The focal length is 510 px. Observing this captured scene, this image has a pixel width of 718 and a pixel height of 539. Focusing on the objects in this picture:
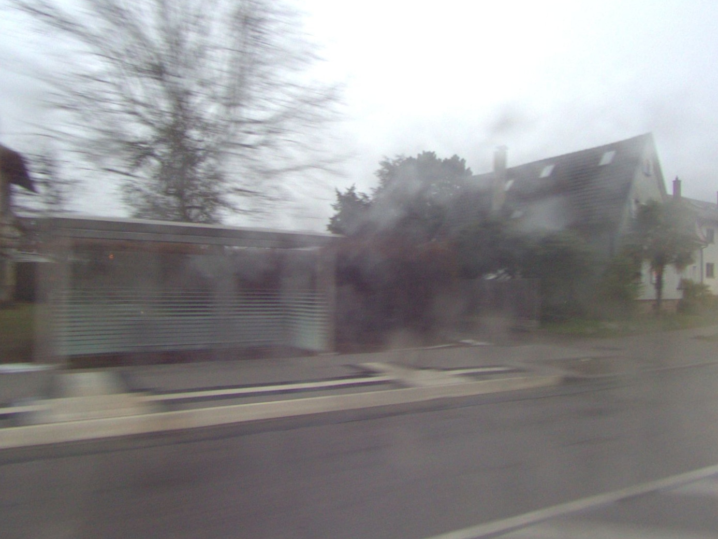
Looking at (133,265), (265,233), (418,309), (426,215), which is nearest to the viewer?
(265,233)

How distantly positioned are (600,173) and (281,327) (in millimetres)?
23784

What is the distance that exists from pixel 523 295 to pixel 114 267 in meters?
14.9

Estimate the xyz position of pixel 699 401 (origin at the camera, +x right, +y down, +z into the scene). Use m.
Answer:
(4.80, 1.81, 7.51)

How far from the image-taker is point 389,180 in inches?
1888

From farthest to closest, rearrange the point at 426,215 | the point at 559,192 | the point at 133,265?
1. the point at 426,215
2. the point at 559,192
3. the point at 133,265

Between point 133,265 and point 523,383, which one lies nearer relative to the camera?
point 523,383

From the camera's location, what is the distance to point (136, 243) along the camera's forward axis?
411 inches

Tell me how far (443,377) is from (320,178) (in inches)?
251

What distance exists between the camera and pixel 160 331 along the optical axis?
9110 mm

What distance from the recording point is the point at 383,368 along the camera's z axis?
9.22 metres

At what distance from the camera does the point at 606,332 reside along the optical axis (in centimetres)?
1755

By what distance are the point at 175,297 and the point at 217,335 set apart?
1575mm

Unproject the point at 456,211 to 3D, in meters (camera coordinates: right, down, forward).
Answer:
(6.67, -3.87, 35.93)

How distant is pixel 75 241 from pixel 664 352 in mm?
13404

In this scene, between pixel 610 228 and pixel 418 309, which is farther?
pixel 610 228

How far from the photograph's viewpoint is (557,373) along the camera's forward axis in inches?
370

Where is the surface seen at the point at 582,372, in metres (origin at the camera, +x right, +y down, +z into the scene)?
(4.19, 1.87, 9.88)

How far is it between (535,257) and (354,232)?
8.52m

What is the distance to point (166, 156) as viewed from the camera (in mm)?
11468

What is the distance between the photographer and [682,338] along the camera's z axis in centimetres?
1664

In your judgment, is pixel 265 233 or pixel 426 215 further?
pixel 426 215

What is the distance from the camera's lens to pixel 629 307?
885 inches
